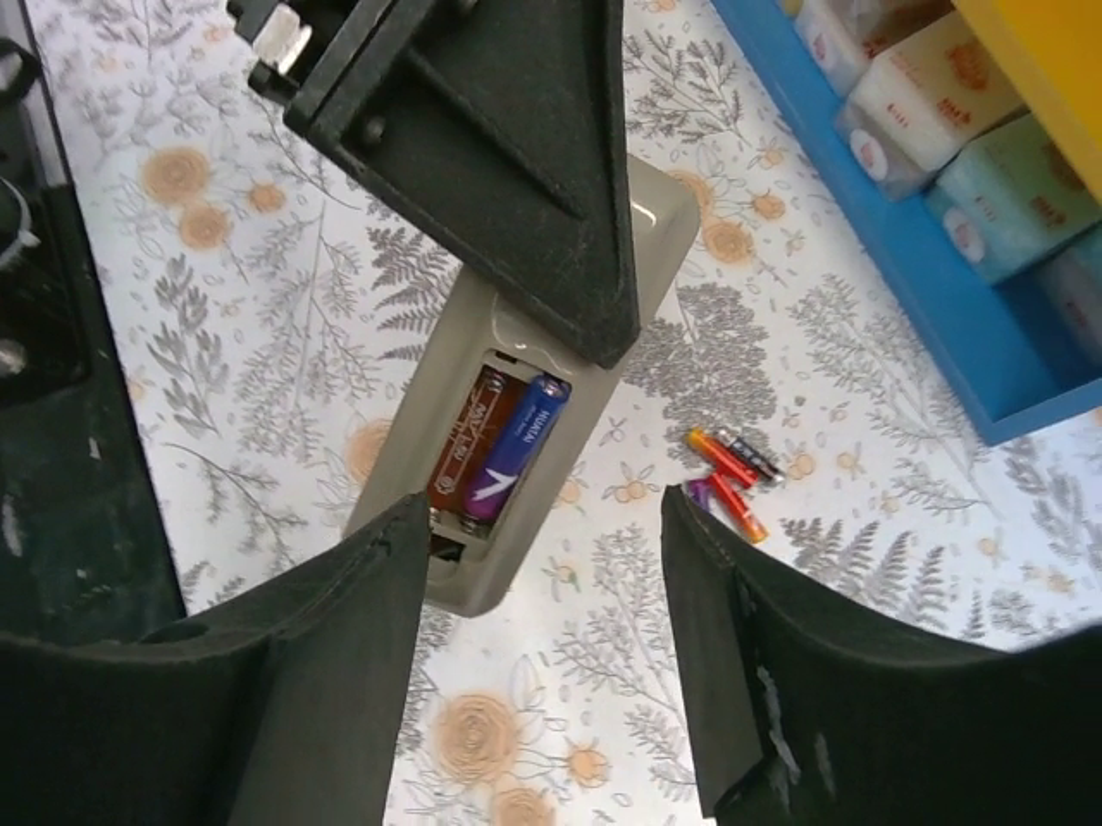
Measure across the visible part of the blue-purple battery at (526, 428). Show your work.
Physical size ~ 4.4 cm
Edge pixels: (472, 518), (556, 380)
Apparent size = sqrt((556 - 472)**2 + (518 - 380)**2) = 162 px
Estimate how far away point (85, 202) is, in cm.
38.7
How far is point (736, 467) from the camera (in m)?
0.359
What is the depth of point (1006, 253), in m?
0.369
